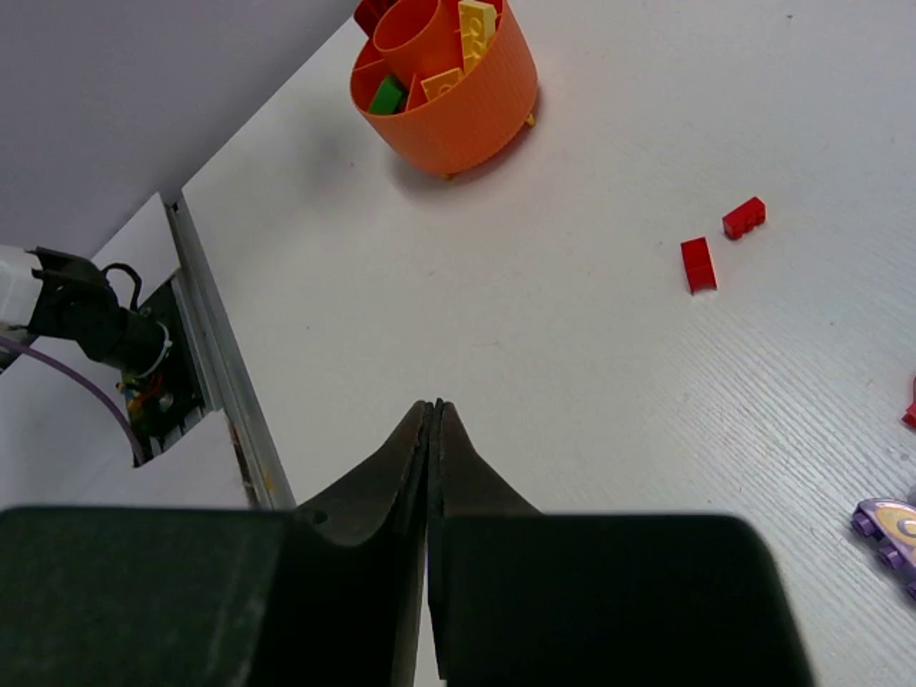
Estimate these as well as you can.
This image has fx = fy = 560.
**Question:** From the camera's viewpoint, on which side of the yellow lego at pixel (437, 85) is the tiny red lego at pixel (749, 215) not located: right or left?
**Answer:** left

**Question:** If you were aiming the camera, would you swing it left or right to put the tiny red lego at pixel (749, 215) dead centre?
**Answer:** right

